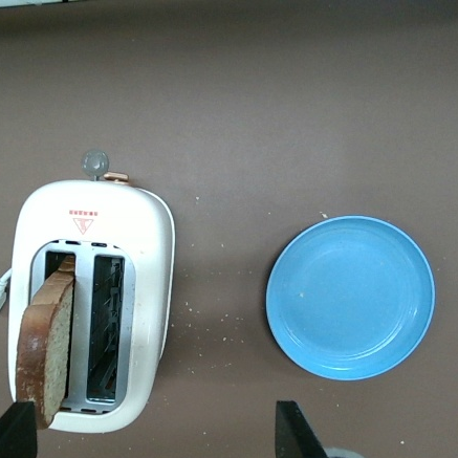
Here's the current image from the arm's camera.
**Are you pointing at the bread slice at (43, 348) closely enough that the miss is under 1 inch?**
Nope

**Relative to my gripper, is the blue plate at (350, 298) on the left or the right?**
Right

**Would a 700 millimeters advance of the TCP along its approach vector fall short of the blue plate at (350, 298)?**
Nope

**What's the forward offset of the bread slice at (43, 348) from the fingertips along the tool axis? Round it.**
11 centimeters

